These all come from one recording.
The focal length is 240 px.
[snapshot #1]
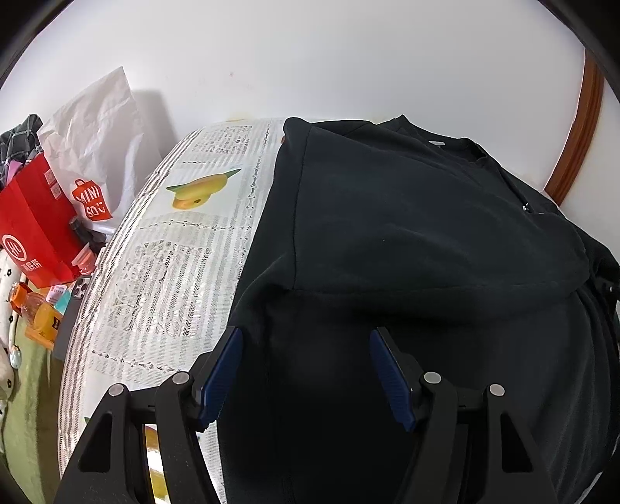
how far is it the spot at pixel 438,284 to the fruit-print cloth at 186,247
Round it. ~19 cm
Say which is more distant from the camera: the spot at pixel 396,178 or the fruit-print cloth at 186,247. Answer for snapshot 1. The spot at pixel 396,178
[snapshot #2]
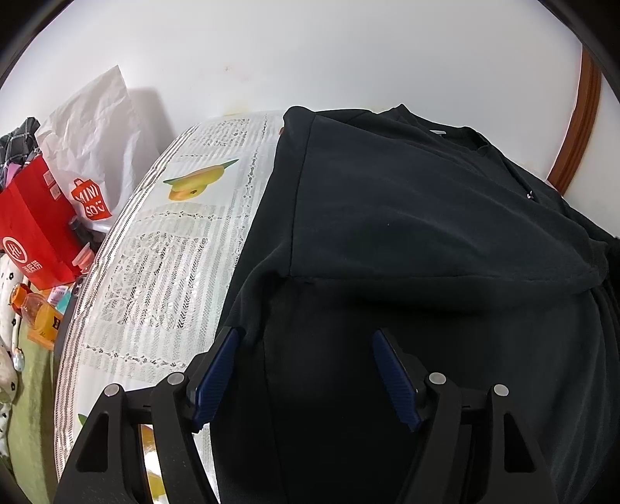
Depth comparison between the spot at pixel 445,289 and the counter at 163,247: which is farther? The counter at 163,247
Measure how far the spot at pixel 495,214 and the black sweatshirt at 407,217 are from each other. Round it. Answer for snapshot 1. ~15 cm
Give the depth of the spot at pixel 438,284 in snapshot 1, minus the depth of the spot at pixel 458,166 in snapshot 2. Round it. -9 cm
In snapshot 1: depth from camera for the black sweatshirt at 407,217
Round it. ~18 cm
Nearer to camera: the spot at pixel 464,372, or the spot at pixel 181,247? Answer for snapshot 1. The spot at pixel 464,372
